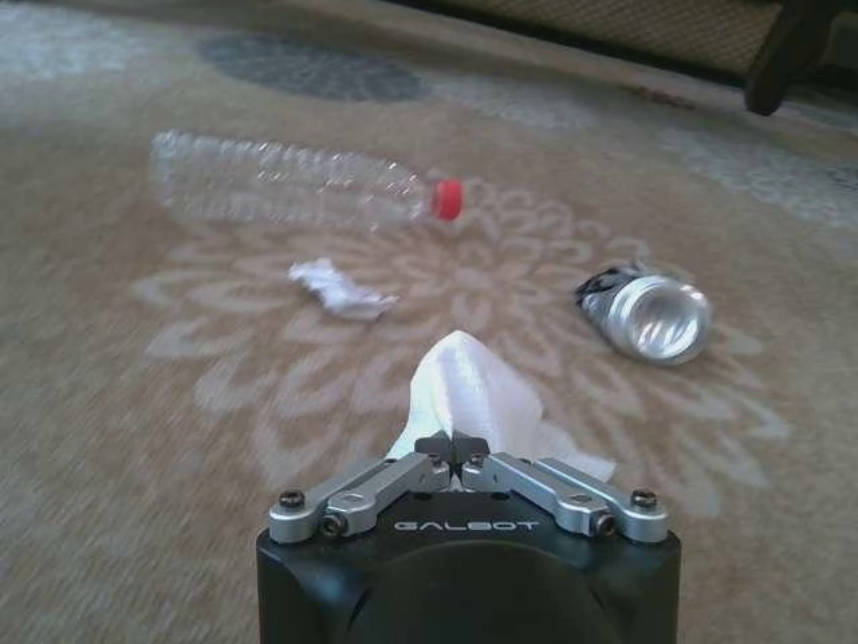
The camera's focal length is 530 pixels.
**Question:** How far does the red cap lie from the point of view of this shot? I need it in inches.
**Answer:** 16.3 in

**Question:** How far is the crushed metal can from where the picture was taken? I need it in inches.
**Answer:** 13.8 in

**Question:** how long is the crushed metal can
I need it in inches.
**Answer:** 3.8 in

